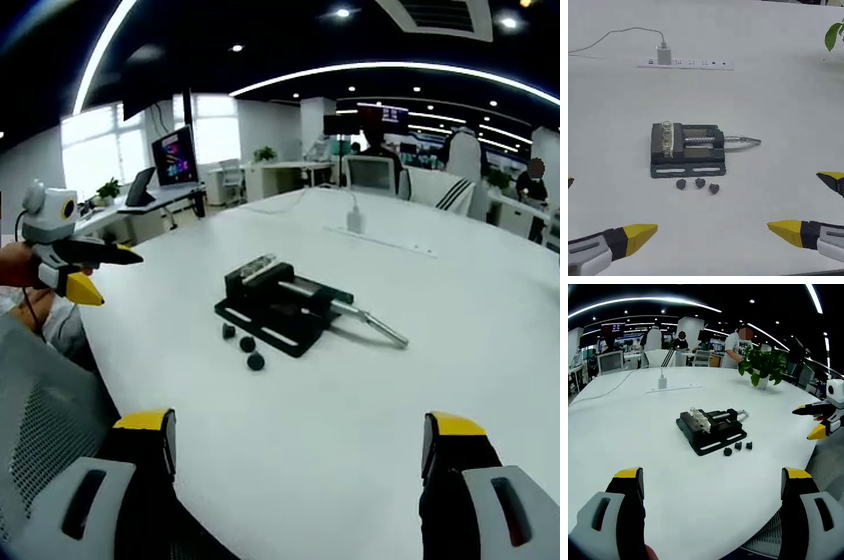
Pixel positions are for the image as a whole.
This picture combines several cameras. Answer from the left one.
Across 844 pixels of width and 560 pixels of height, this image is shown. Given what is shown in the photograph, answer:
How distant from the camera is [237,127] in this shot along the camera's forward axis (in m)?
4.442

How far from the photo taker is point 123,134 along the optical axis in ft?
10.503

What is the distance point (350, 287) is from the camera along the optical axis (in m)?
0.364

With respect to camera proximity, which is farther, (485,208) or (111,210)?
(111,210)

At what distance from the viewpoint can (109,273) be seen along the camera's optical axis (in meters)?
0.503

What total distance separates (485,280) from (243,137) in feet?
17.508

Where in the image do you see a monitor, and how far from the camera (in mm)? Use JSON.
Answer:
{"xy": [176, 157], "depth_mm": 845}

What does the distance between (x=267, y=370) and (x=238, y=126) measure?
545.1 centimetres

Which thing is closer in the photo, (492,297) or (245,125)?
(492,297)

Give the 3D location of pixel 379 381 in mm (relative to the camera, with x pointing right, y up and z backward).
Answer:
(96, -98, -210)

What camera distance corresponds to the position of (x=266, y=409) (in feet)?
0.648

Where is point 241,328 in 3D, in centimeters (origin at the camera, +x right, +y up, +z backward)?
(-4.9, -6.0, -30.1)

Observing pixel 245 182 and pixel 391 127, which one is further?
pixel 245 182

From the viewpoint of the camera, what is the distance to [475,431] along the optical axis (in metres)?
0.061

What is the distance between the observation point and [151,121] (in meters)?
3.429

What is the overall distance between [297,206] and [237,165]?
12.589ft

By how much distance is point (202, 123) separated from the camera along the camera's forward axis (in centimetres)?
395.2

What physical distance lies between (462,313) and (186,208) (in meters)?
4.162
